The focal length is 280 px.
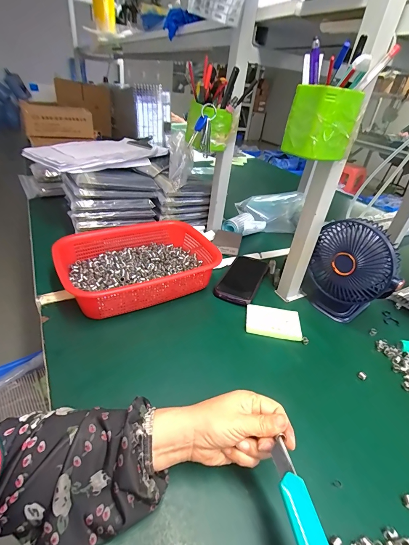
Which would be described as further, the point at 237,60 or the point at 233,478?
the point at 237,60

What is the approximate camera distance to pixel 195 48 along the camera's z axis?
0.82 meters

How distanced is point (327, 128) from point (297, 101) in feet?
0.20

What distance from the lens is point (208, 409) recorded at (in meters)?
0.28

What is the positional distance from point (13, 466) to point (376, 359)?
1.675 ft

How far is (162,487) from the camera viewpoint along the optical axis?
0.28 meters

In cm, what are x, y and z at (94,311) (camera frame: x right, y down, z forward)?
(-17.8, 6.3, 45.4)

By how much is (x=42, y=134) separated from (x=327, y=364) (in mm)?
1478

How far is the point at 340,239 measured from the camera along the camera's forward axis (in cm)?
50.1

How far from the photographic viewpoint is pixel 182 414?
0.28 meters

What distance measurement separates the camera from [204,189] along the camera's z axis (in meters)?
0.75

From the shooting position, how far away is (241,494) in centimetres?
29.3

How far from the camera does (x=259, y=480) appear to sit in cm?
30.4

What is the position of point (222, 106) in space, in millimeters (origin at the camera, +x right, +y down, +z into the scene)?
(37, -338, 570)

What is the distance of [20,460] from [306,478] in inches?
11.39

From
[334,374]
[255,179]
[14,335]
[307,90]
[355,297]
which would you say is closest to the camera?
[307,90]

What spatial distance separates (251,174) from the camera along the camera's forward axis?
1619mm

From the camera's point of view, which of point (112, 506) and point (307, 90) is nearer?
point (112, 506)

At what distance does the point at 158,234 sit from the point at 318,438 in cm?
48.5

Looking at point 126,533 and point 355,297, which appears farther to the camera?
point 355,297

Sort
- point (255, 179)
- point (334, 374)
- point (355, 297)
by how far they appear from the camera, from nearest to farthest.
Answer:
1. point (334, 374)
2. point (355, 297)
3. point (255, 179)

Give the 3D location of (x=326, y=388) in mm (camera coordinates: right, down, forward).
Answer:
(181, 173, 416)

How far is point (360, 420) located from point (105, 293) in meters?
0.40
